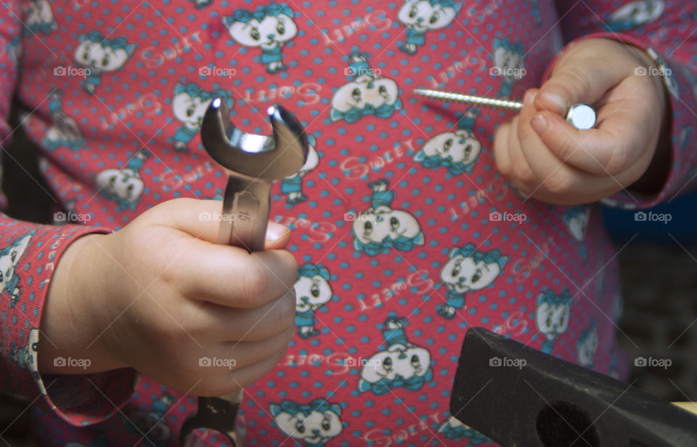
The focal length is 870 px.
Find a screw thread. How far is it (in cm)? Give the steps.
Location: (467, 99)
Opposite edges: (414, 90), (521, 106)
Apparent size = √((521 - 414)² + (106 - 90)²) = 108 px
Actual size ≈ 3.3 cm
Distance = focal length × actual size / apparent size = 870 × 3.3 / 108 = 26.6 cm
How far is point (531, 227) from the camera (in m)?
0.30
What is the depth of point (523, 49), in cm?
29.9
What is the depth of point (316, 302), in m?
0.28
